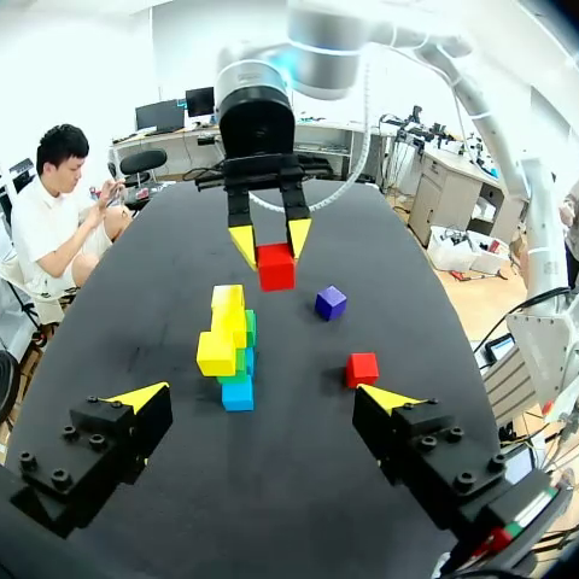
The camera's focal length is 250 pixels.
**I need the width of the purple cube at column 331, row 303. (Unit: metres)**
Around 0.044 meters

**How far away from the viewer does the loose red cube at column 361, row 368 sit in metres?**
Around 0.260 meters

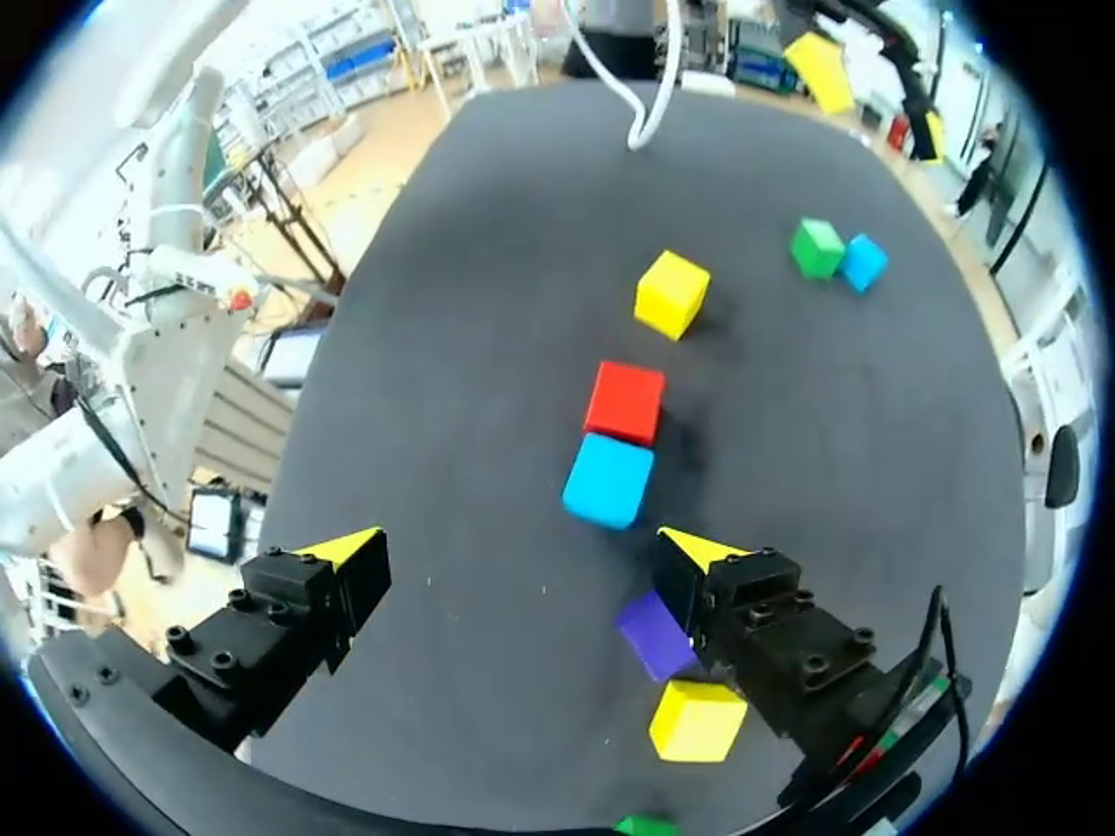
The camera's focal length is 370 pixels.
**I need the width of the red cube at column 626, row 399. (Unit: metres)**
Around 0.030 meters

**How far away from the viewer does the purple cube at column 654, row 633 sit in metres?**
Around 0.112 meters

